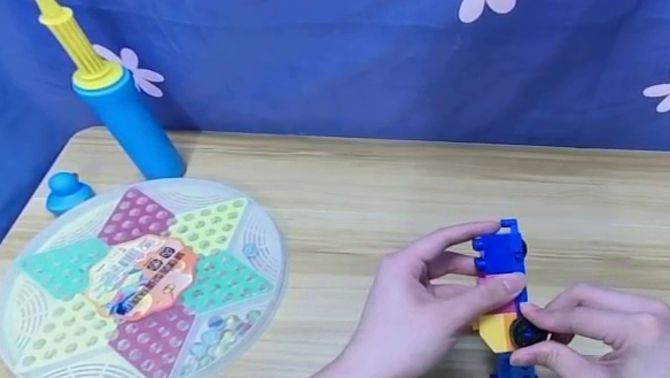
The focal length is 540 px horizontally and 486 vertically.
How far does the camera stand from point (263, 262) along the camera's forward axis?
1.941 feet

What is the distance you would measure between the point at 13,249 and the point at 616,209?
2.171 ft

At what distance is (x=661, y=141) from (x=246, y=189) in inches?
20.37

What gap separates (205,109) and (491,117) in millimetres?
336

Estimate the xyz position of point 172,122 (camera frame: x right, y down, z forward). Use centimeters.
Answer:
(-19.9, -9.1, 74.2)

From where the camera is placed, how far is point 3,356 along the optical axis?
1.817 ft

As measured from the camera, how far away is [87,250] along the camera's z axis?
627mm

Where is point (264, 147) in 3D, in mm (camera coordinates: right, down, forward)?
(-85, -56, 709)

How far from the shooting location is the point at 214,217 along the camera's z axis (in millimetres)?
631

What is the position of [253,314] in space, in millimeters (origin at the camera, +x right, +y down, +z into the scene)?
(-79, 137, 552)

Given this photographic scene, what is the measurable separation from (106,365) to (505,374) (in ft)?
1.202

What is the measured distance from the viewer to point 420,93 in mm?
606

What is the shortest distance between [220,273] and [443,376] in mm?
255

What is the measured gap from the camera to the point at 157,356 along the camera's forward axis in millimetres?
535

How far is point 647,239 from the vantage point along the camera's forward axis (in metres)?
0.551

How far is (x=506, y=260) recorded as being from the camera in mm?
372

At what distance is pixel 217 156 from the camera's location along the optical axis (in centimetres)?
71.2

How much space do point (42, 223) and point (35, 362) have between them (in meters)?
0.179
